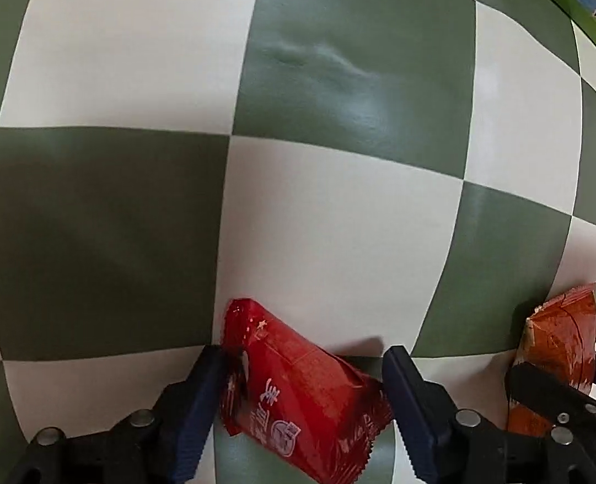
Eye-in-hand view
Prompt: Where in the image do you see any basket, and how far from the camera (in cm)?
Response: No basket in this image.

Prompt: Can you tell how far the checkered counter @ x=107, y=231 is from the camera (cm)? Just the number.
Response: 8.2

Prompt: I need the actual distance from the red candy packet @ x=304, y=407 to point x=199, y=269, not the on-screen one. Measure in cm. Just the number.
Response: 4.9

